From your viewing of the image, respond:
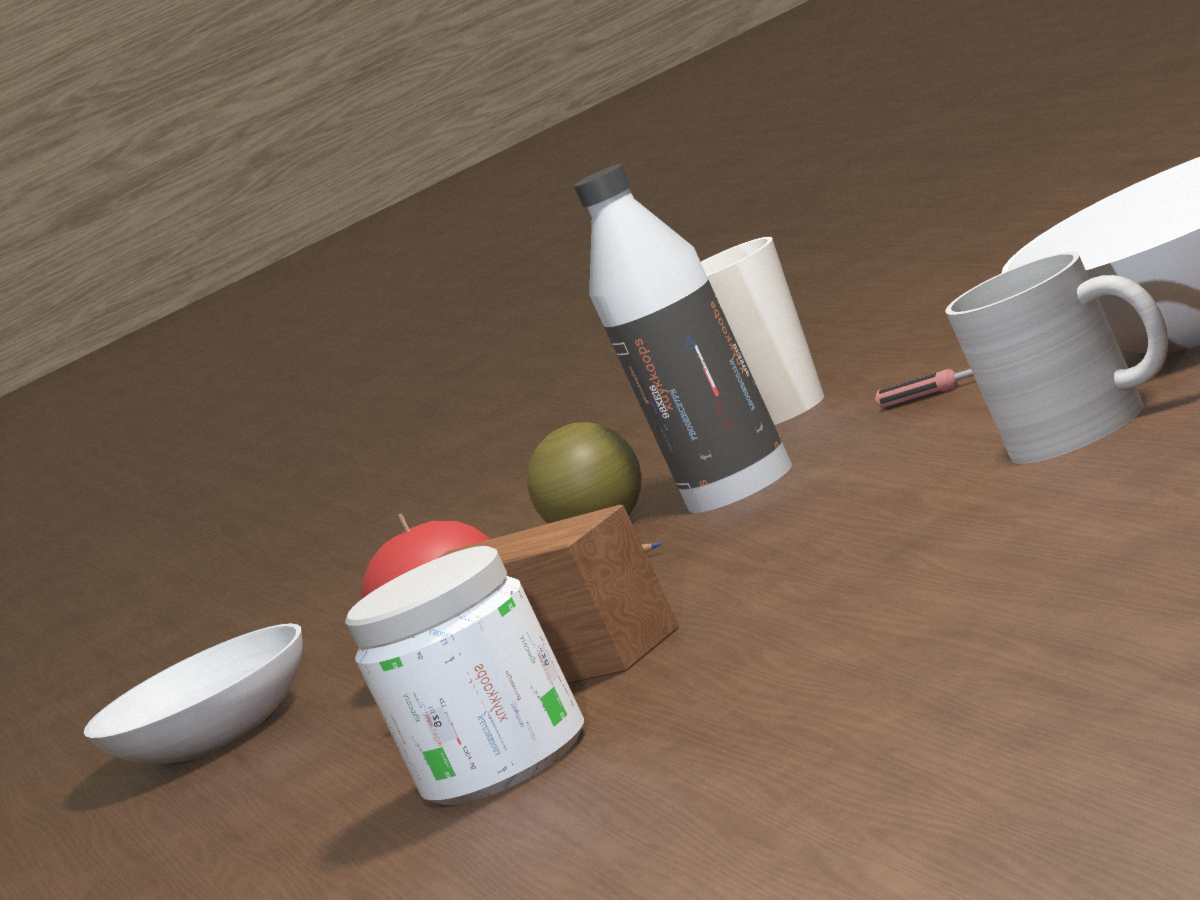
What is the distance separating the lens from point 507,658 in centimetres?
162.2

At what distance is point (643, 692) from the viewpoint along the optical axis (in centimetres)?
168.6

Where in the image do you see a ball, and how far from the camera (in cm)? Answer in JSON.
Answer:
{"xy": [582, 472], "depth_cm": 202.7}

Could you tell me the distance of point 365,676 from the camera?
5.384 ft

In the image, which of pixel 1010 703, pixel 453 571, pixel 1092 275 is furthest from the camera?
pixel 1092 275

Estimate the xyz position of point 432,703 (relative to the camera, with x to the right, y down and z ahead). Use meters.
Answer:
(-0.077, 0.116, 1.618)

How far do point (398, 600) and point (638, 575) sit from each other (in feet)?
0.557

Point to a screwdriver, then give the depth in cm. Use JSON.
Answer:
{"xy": [919, 388], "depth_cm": 202.2}

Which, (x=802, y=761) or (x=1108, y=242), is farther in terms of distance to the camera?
(x=1108, y=242)

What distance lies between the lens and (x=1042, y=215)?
241.5cm

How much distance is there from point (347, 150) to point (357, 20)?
0.164 m

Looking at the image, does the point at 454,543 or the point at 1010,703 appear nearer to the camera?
the point at 1010,703

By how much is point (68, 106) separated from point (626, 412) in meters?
2.112

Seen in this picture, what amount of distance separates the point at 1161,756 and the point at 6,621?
5.162 feet

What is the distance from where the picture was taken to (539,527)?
179.4 cm

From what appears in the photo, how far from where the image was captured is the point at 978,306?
1.813 meters

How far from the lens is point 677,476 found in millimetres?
2006

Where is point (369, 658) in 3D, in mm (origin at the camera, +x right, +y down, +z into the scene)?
(-106, 96, 1631)

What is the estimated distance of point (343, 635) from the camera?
83.23 inches
